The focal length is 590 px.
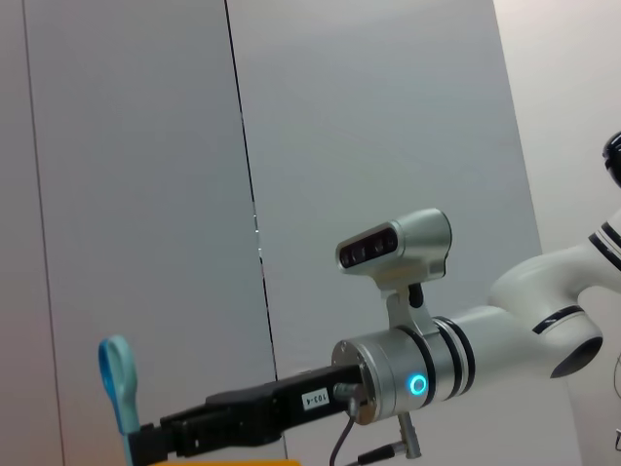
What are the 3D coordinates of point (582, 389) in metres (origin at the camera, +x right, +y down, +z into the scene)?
(0.960, 0.554, 2.126)

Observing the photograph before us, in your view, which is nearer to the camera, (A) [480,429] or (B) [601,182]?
(A) [480,429]

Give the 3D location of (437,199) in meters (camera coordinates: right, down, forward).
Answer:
(0.179, -0.047, 0.841)

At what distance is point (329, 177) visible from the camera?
2.958 feet

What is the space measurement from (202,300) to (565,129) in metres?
2.056

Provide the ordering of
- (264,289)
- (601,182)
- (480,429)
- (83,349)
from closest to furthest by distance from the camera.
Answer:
(83,349), (480,429), (264,289), (601,182)

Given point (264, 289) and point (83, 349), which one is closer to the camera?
point (83, 349)

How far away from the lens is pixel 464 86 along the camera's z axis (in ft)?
2.756

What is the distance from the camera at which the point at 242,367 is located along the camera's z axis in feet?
2.733

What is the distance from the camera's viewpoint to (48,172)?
58.6cm

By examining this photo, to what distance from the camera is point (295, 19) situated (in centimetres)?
94.7

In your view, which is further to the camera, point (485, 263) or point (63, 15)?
point (485, 263)

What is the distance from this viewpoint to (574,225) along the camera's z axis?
2.366m

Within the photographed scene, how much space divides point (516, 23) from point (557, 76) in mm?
285

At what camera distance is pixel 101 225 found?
2.091ft

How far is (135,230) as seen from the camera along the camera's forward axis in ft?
2.242

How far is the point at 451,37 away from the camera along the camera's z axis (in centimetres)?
85.2

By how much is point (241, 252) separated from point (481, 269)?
345mm

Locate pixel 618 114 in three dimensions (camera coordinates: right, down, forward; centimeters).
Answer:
(119.2, -45.9, 233.7)

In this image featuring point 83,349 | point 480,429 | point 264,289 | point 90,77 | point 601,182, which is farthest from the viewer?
point 601,182

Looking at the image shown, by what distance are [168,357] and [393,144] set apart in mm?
434

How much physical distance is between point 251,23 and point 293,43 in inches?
3.53

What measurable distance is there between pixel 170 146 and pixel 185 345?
25.8cm
